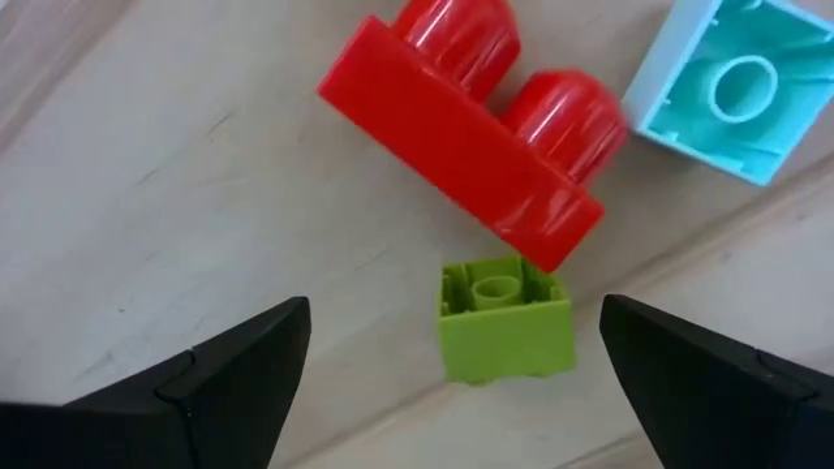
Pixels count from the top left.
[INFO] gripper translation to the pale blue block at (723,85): right by 5.5 cm; up by 5.6 cm; back by 0.2 cm
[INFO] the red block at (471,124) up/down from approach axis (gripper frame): up by 4.8 cm
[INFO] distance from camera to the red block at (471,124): 8.4 cm
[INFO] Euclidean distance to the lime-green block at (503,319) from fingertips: 1.4 cm
